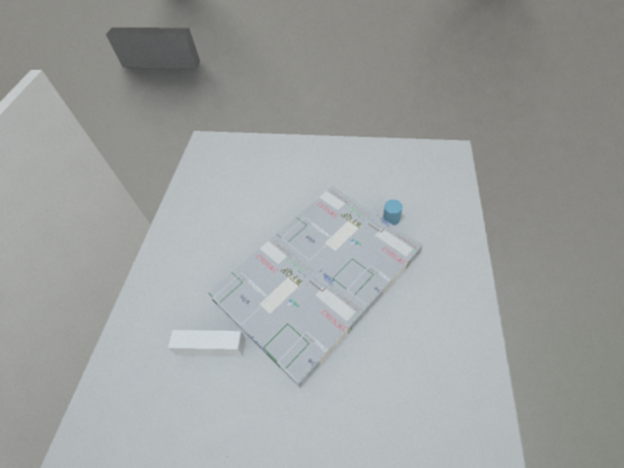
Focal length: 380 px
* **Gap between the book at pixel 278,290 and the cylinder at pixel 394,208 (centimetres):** 0.9
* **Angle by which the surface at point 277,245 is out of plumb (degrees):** 90
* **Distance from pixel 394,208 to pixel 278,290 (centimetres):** 20.2
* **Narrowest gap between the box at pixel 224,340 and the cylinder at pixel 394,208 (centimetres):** 25.7
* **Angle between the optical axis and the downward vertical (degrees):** 35
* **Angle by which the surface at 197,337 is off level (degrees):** 0
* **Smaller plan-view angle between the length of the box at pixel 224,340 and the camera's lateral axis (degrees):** 3
